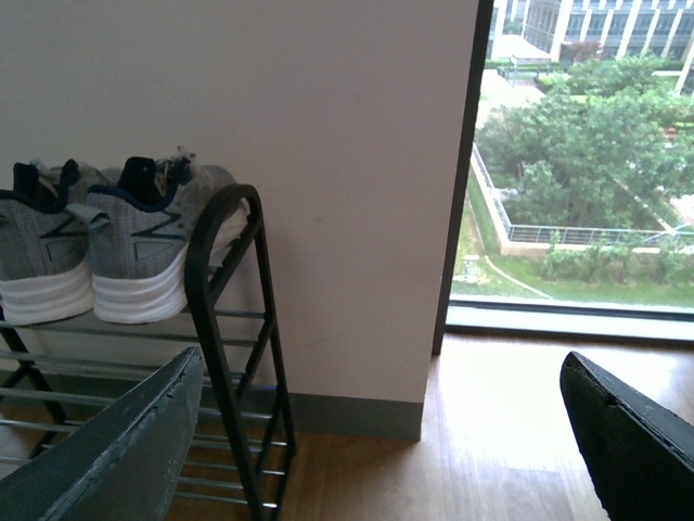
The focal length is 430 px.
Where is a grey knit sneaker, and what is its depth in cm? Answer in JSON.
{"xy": [143, 217], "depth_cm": 35.2}
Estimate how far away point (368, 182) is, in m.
0.533
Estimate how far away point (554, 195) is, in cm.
93.4
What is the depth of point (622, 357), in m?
1.050
